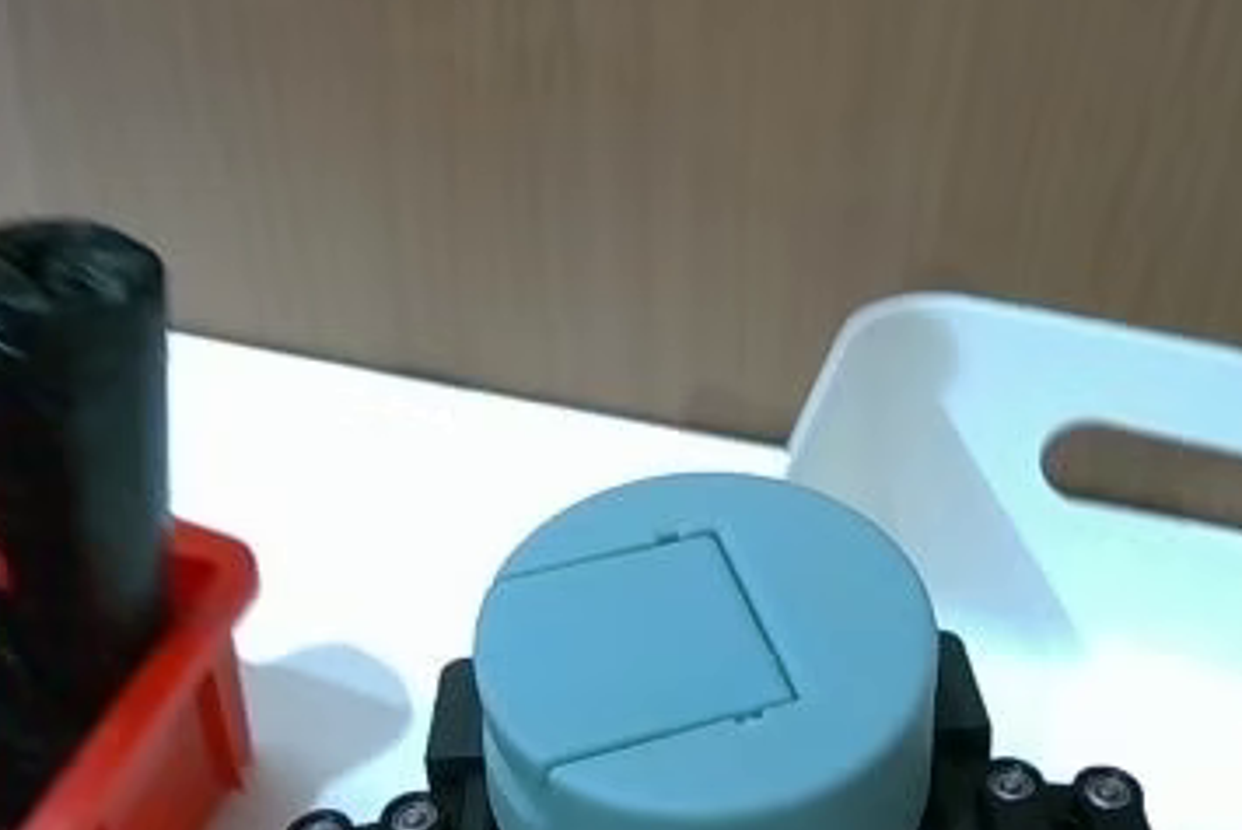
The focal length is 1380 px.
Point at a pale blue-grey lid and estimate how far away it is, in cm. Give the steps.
Position in the image: (704, 646)
Edges: (484, 709), (932, 709)
Span in pixels = 932 − 484 = 448 px
Real span ≈ 4.2 cm
Depth = focal length × real span / span in pixels = 1380 × 4.2 / 448 = 12.9 cm
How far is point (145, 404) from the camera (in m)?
0.30
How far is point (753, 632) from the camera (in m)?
0.14
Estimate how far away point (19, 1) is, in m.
0.49
